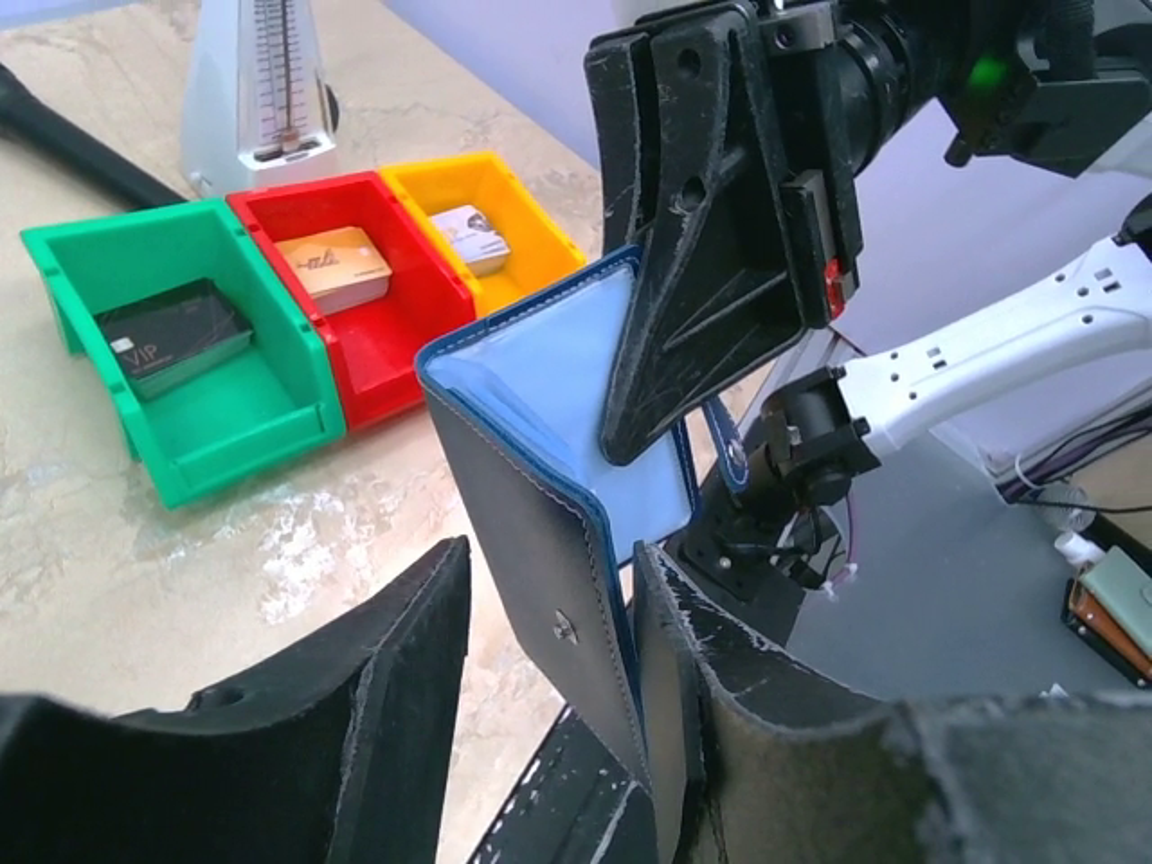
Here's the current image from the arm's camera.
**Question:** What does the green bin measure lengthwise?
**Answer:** ~18.4 centimeters

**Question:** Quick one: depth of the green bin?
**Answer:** ~49.7 centimeters

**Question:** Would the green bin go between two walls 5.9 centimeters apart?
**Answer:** no

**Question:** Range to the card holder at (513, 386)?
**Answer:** ~18.9 centimeters

